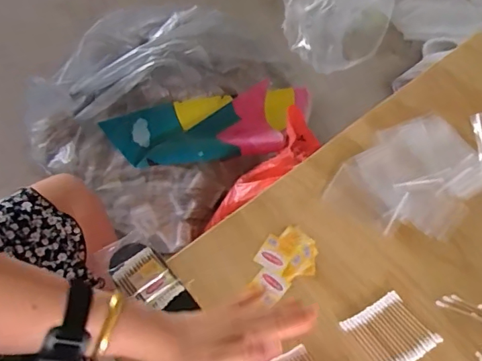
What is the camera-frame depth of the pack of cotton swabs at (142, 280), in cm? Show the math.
Edge pixels: (118, 249), (168, 304)
Physical size across the line of sight ~ 9.0 cm
Size in the image = sqrt((168 - 118)**2 + (304 - 249)**2) = 74 px
Focal length ~ 490 px
Depth = focal length * physical size / size in the image = 490 * 9.0 / 74 = 59.6 cm
